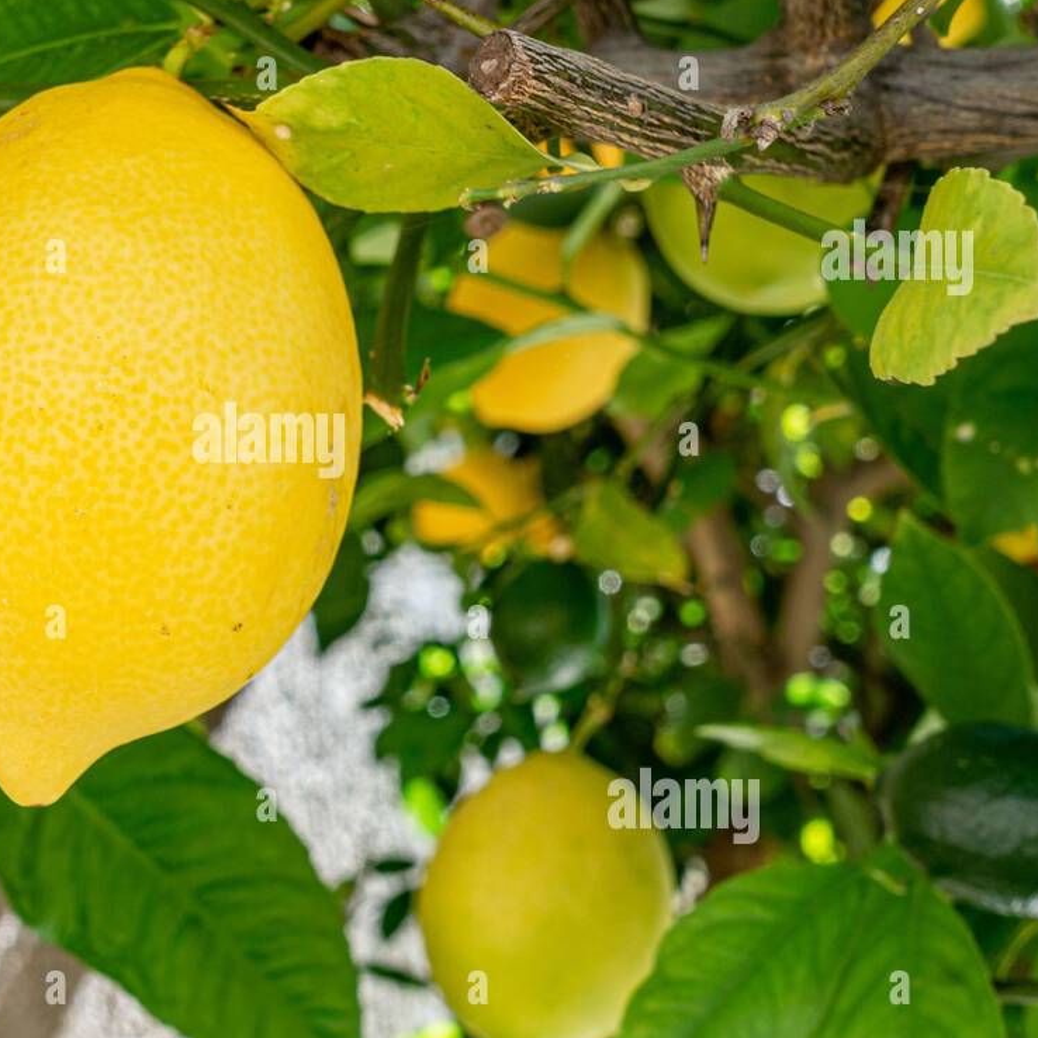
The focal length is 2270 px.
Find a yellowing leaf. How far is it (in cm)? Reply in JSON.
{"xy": [391, 134], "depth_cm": 26.7}
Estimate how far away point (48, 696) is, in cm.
28.3
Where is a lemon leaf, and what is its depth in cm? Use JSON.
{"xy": [179, 896], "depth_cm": 38.2}
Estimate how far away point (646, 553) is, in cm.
51.8
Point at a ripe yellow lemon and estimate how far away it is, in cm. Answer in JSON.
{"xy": [93, 425], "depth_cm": 27.3}
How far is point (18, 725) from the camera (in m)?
0.288
